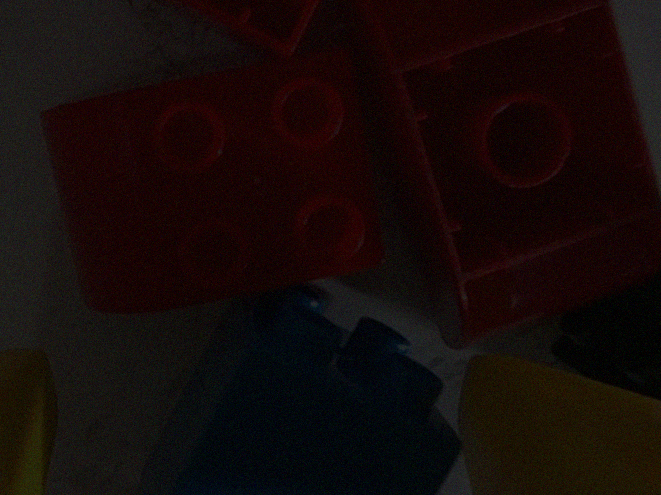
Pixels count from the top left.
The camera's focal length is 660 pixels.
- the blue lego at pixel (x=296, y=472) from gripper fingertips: 0.014 metres.
